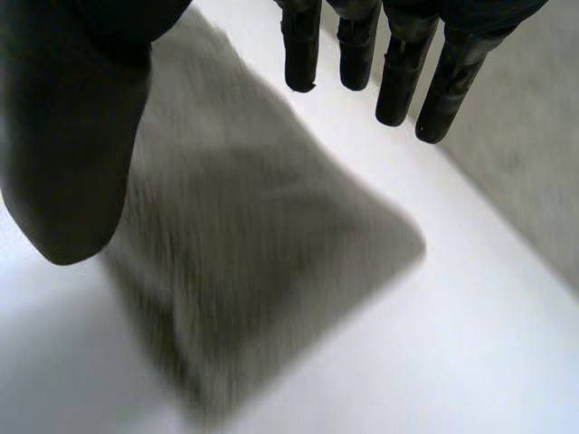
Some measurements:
- sensor-to-pixel (553, 160) distance: 0.55 m.
- sensor-to-pixel (519, 60) distance: 0.55 m.
- sensor-to-pixel (565, 410) distance: 0.38 m.
- sensor-to-pixel (576, 288) distance: 0.56 m.
- sensor-to-pixel (524, 155) distance: 0.57 m.
- sensor-to-pixel (485, 67) distance: 0.58 m.
- depth to pixel (479, 103): 0.59 m.
- measured distance pixel (576, 288) to pixel (524, 155): 0.23 m.
